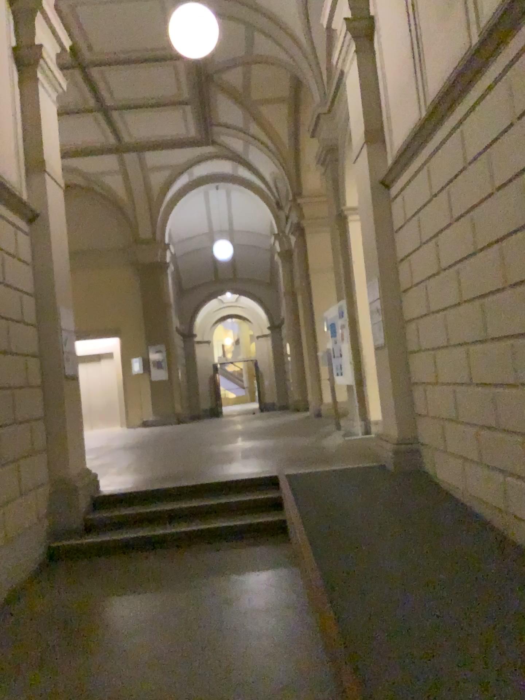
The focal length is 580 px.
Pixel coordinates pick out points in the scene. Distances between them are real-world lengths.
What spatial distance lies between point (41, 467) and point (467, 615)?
3.49 meters

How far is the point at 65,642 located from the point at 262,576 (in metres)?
1.26

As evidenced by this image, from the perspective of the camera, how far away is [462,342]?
4176 millimetres

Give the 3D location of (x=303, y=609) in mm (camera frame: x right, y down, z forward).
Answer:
(235, 1486, 3246)

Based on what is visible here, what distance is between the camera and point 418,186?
15.6 ft

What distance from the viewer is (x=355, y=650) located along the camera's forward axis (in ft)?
8.46

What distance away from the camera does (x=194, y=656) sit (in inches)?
113

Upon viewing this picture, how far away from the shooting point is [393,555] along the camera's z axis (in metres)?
3.42

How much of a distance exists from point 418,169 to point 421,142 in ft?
0.71

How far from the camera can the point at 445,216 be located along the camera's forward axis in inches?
167

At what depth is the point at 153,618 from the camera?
3.37m

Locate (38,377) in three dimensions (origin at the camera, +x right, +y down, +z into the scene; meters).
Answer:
(-1.89, 0.30, 4.95)

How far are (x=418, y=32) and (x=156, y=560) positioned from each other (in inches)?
178

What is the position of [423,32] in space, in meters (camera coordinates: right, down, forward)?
(1.22, -2.33, 4.40)

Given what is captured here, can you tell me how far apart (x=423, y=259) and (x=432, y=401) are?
1.21 meters

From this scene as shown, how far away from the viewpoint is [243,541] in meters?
4.69

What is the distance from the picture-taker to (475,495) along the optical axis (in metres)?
4.07

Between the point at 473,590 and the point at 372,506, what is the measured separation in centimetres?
143
